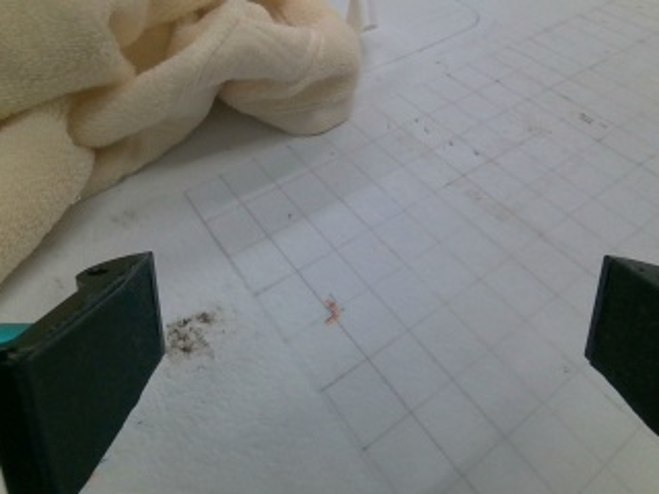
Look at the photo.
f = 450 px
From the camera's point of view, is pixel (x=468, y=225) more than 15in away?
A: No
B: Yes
A
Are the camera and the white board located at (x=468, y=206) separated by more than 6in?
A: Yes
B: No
A
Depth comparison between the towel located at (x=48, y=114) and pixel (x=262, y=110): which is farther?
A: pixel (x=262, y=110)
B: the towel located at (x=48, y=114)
A
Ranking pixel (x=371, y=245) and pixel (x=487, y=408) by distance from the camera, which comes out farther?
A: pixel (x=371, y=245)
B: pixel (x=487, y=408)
A
